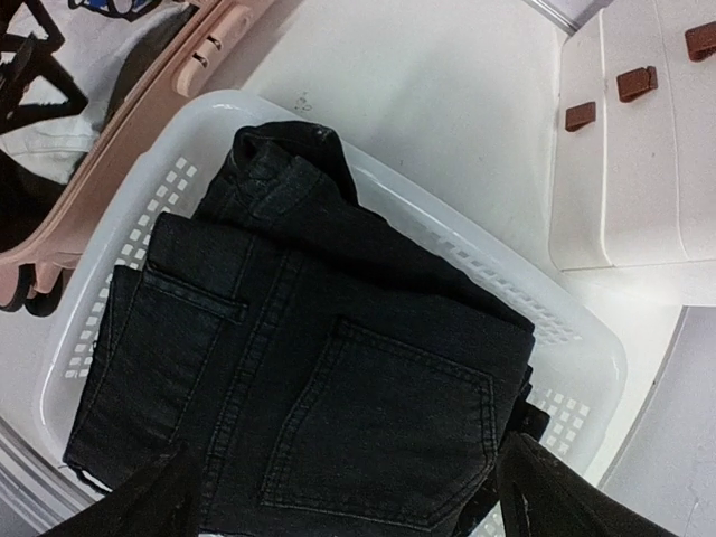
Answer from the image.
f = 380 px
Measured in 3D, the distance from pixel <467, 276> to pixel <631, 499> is 35.8 cm.
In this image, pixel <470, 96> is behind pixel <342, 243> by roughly 12.3 cm.
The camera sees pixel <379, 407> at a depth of 21.8 cm.
